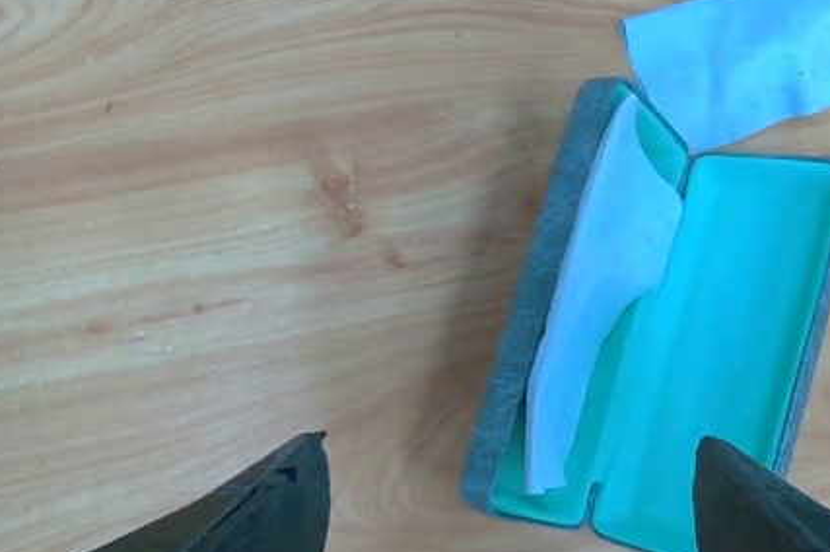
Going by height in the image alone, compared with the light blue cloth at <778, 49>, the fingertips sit lower.
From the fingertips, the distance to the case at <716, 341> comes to 7.6 inches.
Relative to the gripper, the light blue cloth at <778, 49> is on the right.
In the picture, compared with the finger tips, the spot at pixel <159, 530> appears lower.
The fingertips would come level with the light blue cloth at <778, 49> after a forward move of 9.4 inches.
